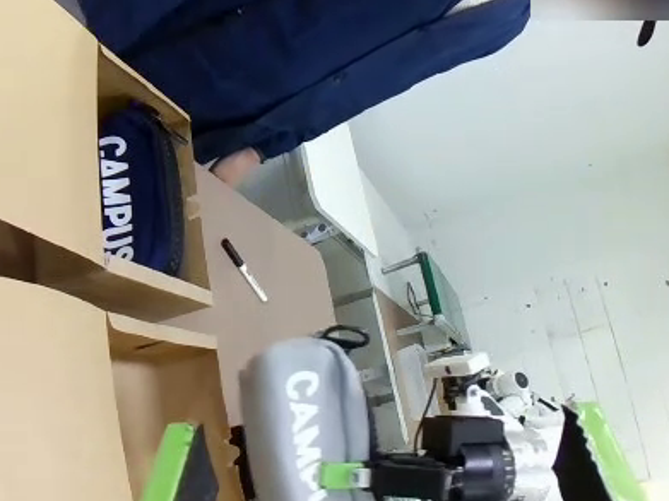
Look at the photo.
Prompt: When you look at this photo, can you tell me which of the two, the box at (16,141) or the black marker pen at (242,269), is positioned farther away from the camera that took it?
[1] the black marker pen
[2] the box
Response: 1

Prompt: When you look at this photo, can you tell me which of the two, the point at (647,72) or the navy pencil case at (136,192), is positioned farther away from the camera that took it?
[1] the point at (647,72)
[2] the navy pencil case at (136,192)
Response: 1

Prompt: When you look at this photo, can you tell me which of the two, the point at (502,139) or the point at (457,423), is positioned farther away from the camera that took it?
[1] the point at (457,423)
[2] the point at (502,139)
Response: 2

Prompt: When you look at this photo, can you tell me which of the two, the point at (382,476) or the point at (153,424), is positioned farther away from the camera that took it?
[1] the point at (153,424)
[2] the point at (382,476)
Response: 1

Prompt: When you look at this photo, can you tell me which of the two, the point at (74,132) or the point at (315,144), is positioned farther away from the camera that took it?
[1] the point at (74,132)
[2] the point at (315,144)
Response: 2

